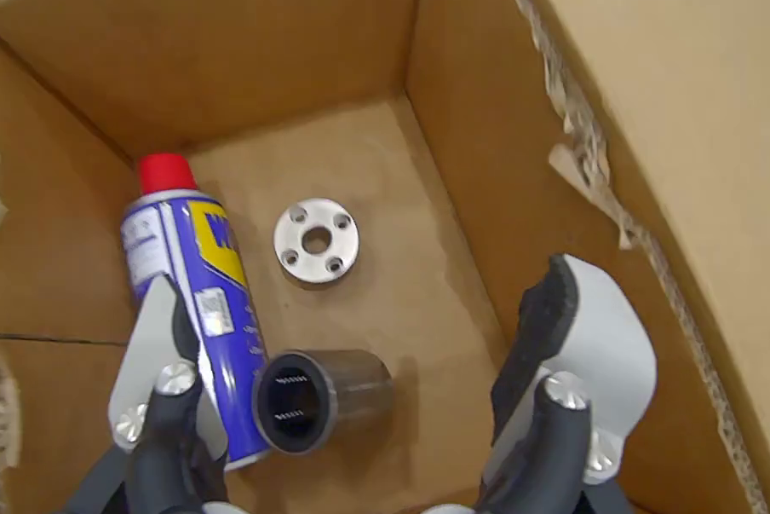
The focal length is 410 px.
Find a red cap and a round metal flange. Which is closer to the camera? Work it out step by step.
Red cap: at (158, 171), depth ≈ 24.9 cm
Round metal flange: at (318, 243), depth ≈ 27.8 cm
Comparison: 24.9 < 27.8
Answer: red cap
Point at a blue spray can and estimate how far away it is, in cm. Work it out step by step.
Pixel: (178, 233)
Edges: (150, 155), (244, 465)
Apparent size = √((244 - 150)² + (465 - 155)²) = 324 px
Physical size ≈ 19.1 cm
Distance from the camera = focal length · physical size / apparent size = 410 · 19.1 / 324 = 24.2 cm
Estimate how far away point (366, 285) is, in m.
0.283
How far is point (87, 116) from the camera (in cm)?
24.4
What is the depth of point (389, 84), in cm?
30.9
